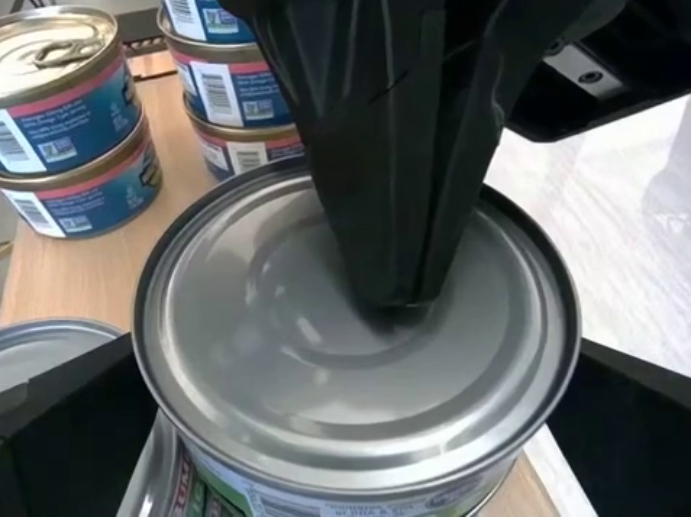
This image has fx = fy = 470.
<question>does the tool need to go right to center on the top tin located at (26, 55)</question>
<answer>nope</answer>
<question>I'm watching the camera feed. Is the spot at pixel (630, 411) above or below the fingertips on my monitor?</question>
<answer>In the photo, the spot at pixel (630, 411) is below the fingertips.</answer>
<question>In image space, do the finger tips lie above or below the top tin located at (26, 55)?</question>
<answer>The finger tips appear below the top tin located at (26, 55) in the photo.</answer>
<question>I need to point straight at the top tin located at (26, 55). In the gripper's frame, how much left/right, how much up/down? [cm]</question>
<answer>It's 13.3 centimetres left and 7.1 centimetres up.</answer>
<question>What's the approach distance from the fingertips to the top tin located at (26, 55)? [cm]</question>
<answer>Around 12.6 centimetres forward.</answer>
